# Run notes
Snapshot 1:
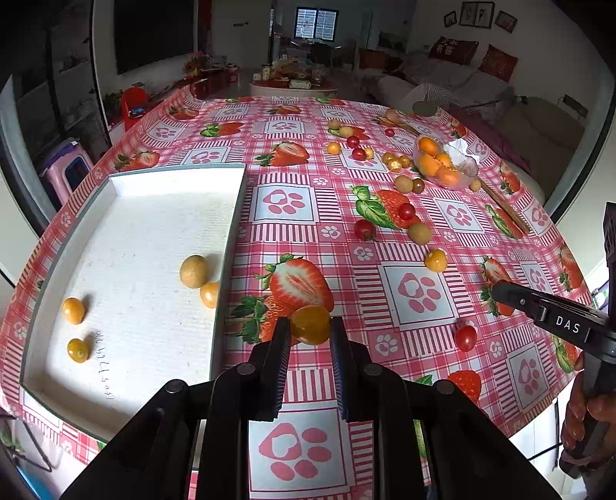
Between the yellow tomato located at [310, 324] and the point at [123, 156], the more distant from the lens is the point at [123, 156].
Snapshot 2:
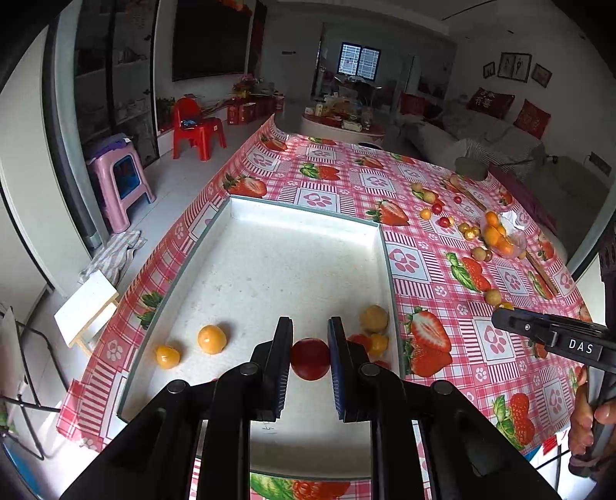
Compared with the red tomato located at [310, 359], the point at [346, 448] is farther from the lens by 3.6cm.
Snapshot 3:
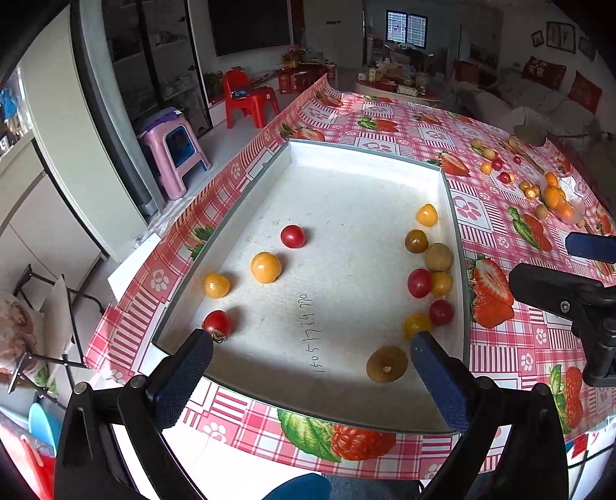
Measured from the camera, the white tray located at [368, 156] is 27.5cm away.
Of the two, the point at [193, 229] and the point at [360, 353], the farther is the point at [193, 229].
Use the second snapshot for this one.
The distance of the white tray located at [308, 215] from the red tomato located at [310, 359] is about 22.9cm.
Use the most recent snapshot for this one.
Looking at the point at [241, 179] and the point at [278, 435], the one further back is the point at [241, 179].
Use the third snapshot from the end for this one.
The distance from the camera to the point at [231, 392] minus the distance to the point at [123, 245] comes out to -13.8cm.
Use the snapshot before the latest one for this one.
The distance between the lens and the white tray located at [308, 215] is 30.9cm.
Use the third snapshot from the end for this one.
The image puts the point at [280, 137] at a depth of 37.5cm.
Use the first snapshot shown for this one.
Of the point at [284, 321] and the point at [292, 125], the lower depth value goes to the point at [284, 321].
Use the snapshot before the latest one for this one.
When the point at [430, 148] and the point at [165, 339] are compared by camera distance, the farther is the point at [430, 148].
